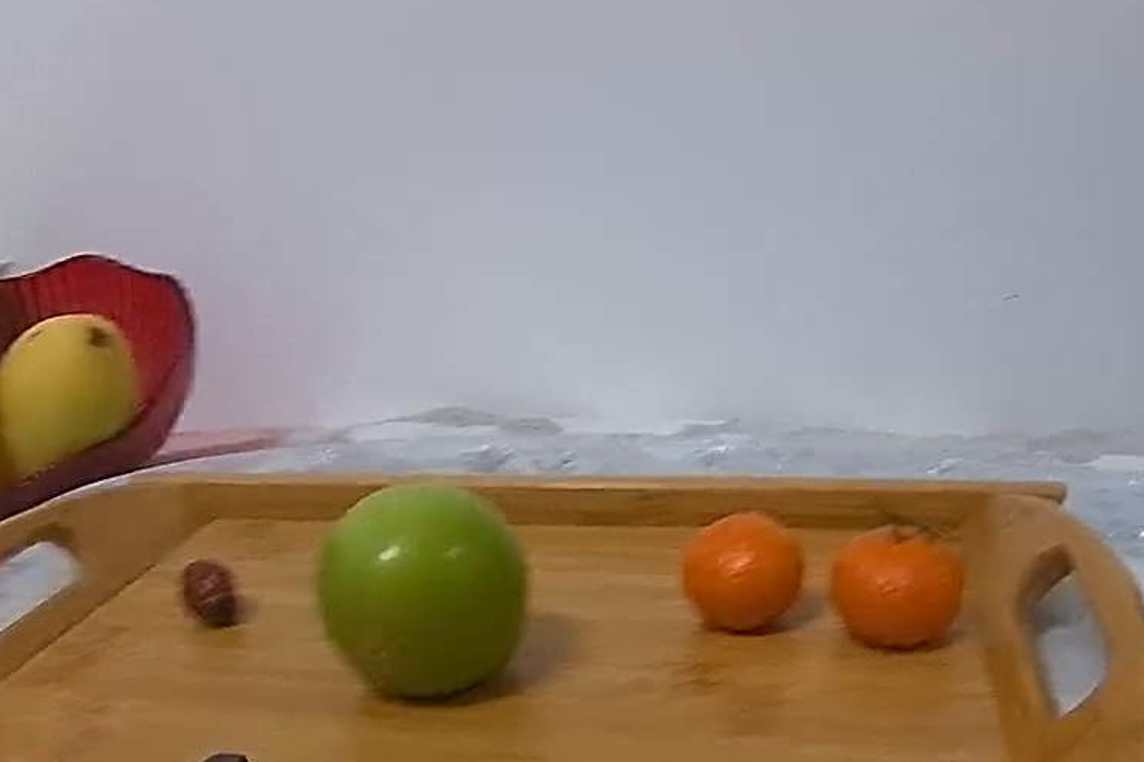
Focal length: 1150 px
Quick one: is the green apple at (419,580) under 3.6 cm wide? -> nope
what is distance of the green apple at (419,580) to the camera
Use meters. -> Around 0.294 m.
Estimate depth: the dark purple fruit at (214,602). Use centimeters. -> Around 35.9 cm.
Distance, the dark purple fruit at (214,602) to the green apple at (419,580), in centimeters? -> 10.3 cm or so.
